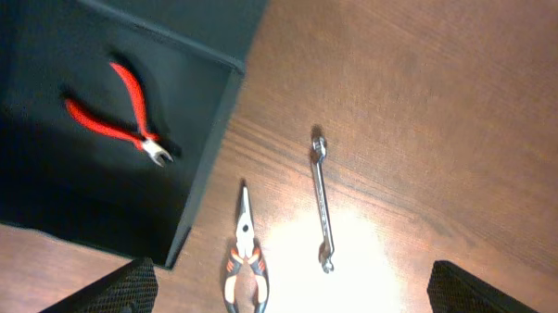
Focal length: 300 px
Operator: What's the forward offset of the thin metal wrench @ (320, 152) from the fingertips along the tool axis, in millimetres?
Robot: 230
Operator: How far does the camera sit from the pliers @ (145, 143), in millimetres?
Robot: 292
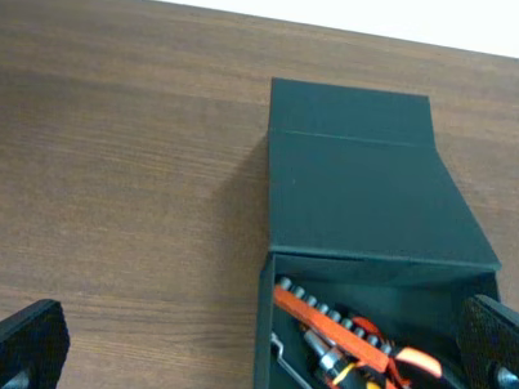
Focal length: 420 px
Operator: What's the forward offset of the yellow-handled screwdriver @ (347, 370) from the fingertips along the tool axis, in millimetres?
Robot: 171
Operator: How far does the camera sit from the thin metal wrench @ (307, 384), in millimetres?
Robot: 369
